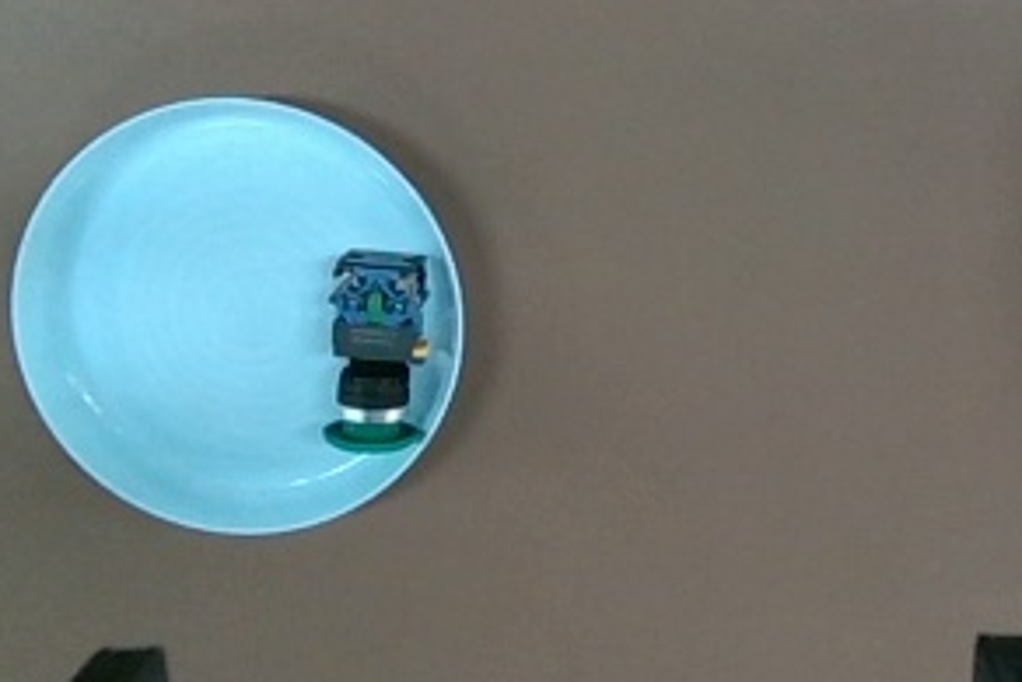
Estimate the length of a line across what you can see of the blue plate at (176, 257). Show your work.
Physical span ≈ 18.4 cm
Edge pixels: (77, 157), (398, 478)
Apparent span = √((398 - 77)² + (478 - 157)²) = 454 px
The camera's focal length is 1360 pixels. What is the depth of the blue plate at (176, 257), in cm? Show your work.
Distance = focal length × physical span / apparent span = 1360 × 18.4 / 454 = 55.1 cm
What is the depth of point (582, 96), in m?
0.555
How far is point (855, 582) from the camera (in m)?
0.587
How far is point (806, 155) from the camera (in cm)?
55.9
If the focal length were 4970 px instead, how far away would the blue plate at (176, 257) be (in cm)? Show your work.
Distance = focal length × physical span / apparent span = 4970 × 18.4 / 454 = 201.4 cm
